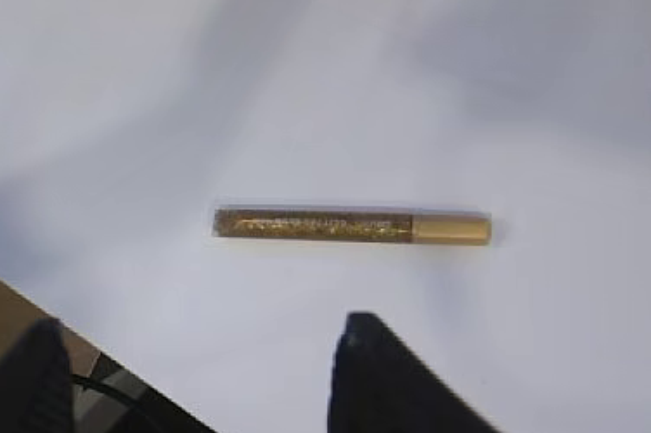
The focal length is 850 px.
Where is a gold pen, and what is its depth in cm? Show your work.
Pixel: (352, 227)
Edge pixels: (213, 221), (492, 228)
Span in the image = √((492 - 213)² + (228 - 221)²) = 279 px
True span ≈ 13.1 cm
Depth = focal length × true span / span in the image = 850 × 13.1 / 279 = 39.9 cm
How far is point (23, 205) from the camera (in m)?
0.48
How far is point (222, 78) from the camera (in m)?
0.44
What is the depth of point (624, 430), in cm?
35.7
